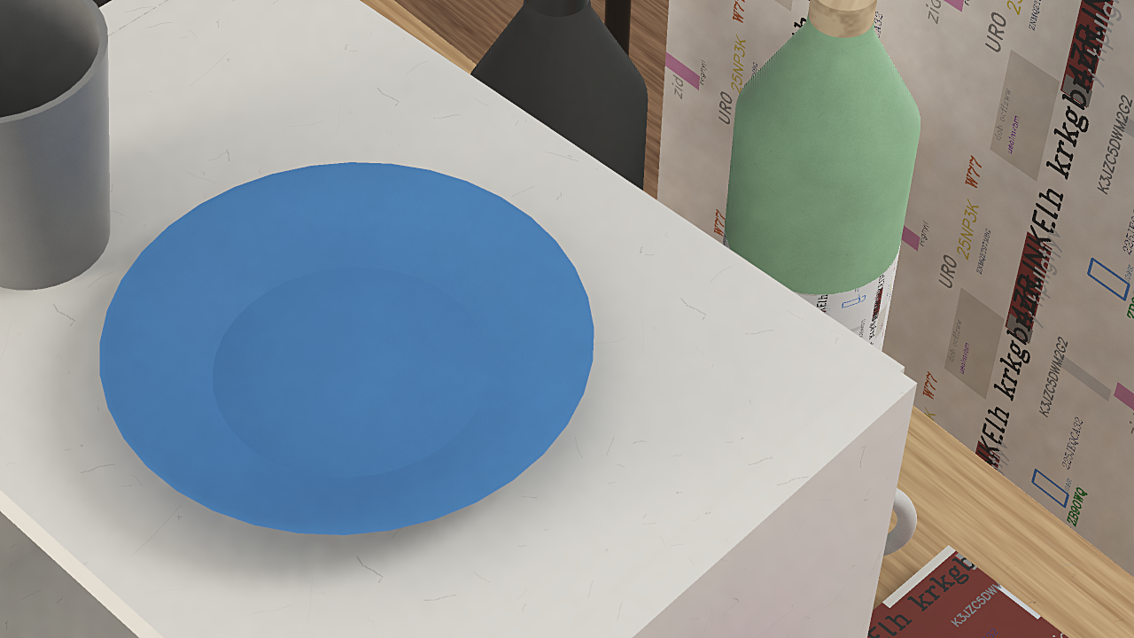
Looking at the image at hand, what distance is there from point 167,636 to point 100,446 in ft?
0.301

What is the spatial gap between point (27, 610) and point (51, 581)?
0.020 meters

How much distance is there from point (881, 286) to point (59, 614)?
0.443 m

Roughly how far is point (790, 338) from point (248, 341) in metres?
0.212

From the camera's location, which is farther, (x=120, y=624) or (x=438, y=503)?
(x=120, y=624)

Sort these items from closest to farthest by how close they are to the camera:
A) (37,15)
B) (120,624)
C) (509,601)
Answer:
(509,601) < (37,15) < (120,624)

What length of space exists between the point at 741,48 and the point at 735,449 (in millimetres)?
902

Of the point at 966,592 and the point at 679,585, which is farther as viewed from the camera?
the point at 966,592

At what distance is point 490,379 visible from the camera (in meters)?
0.886

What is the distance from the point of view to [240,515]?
819mm

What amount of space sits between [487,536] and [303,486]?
0.230ft

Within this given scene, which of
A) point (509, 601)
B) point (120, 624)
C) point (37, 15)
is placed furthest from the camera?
point (120, 624)

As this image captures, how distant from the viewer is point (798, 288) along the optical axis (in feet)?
3.685

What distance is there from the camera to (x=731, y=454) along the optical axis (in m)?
0.869

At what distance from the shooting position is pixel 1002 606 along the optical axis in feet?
3.832

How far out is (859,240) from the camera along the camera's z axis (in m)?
1.101

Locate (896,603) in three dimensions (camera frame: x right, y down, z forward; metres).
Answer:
(0.166, 0.144, 1.168)

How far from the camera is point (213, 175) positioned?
3.163ft

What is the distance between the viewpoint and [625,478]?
2.825ft

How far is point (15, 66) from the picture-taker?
3.007 feet

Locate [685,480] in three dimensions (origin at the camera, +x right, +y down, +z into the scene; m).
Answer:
(0.044, 0.060, 0.861)

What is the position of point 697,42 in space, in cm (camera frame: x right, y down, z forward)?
(10.0, -21.2, 177.5)
